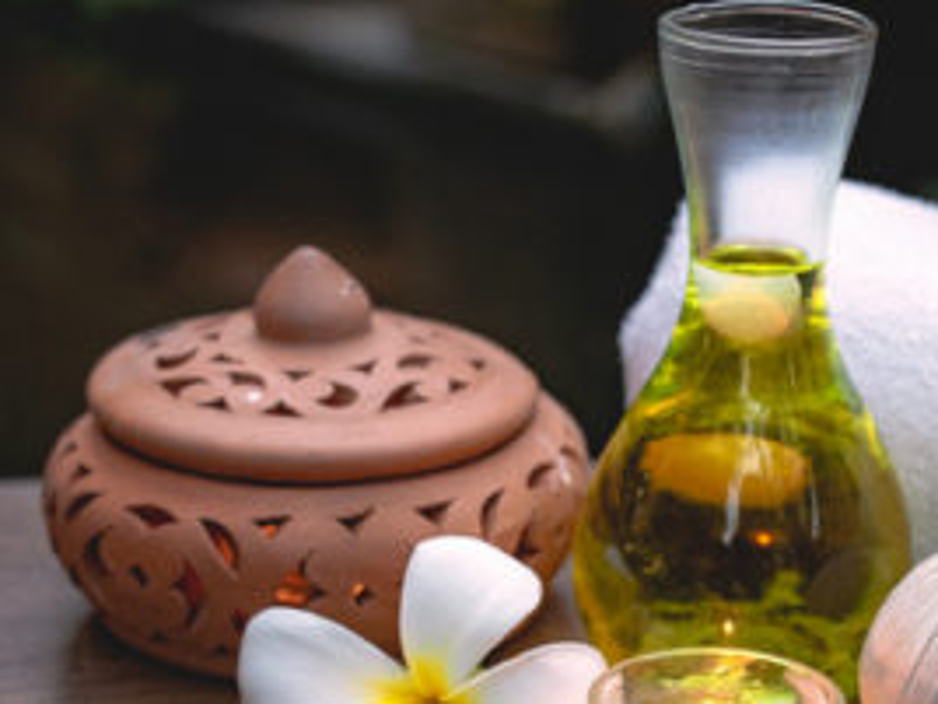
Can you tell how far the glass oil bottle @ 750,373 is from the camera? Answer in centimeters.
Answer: 62.7 centimeters
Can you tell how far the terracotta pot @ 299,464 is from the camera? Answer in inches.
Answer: 24.8 inches
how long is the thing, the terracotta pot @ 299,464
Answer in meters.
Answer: 0.132 meters
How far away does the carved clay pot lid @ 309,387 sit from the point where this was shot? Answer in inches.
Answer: 25.6 inches
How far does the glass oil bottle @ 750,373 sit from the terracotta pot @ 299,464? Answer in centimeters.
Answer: 11.2 centimeters
